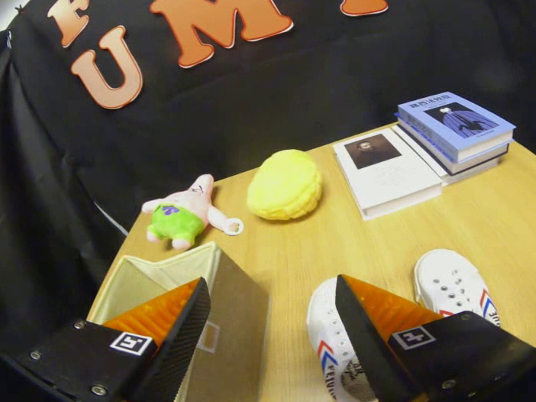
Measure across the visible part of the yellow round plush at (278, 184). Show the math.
Real size ≈ 13.8 cm
Edges: (250, 184), (321, 184)
Size in the image = 321 − 250 = 71 px
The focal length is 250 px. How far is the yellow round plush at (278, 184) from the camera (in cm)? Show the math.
Distance from the camera = focal length × real size / size in the image = 250 × 13.8 / 71 = 48.6 cm
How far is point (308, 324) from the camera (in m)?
0.27
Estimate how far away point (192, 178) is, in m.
0.93
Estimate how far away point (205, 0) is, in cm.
55.9
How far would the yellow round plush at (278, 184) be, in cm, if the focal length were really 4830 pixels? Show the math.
Distance from the camera = focal length × real size / size in the image = 4830 × 13.8 / 71 = 938.8 cm
